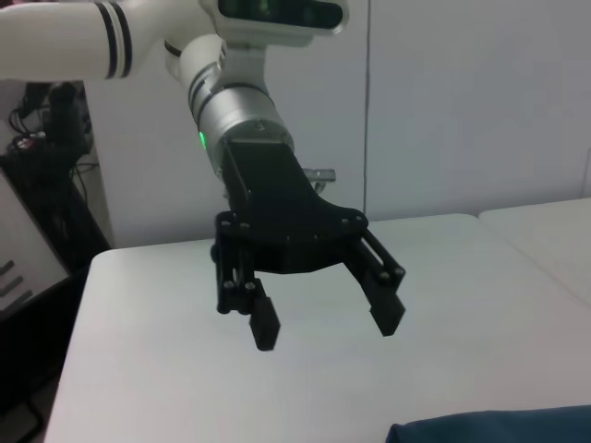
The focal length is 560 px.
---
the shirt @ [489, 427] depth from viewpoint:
49.4 cm
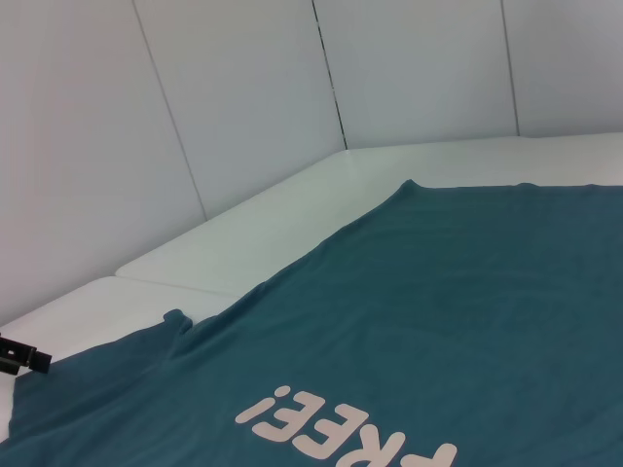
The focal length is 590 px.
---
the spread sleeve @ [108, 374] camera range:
59.0 cm
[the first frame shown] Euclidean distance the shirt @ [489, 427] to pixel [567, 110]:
61.1 cm
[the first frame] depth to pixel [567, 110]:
91.0 cm
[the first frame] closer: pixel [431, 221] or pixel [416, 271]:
Pixel [416, 271]
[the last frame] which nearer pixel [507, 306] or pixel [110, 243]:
Pixel [507, 306]
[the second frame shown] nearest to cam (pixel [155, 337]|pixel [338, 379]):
Pixel [338, 379]
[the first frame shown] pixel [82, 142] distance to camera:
156.6 cm
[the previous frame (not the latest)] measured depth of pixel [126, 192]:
84.9 cm
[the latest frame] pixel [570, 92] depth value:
91.3 cm
